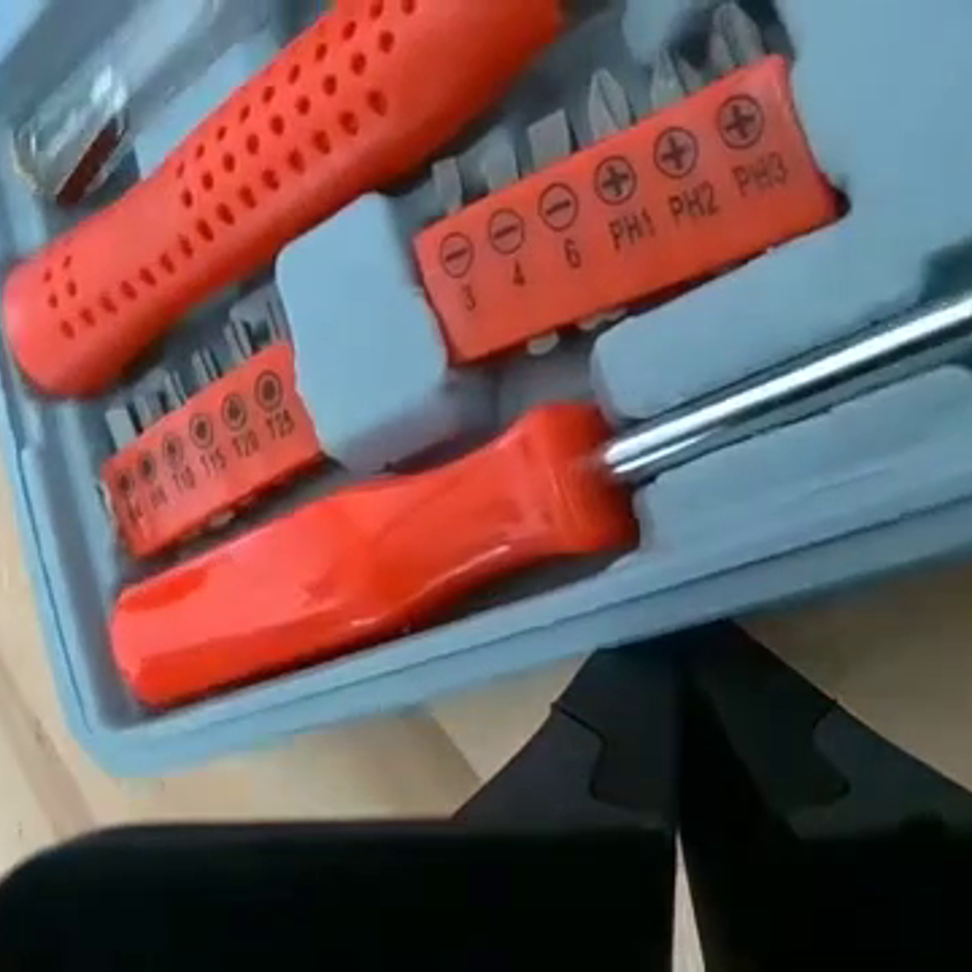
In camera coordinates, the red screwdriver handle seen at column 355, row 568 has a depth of 10.4 cm.
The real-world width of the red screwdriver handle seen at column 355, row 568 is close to 1.8 cm.
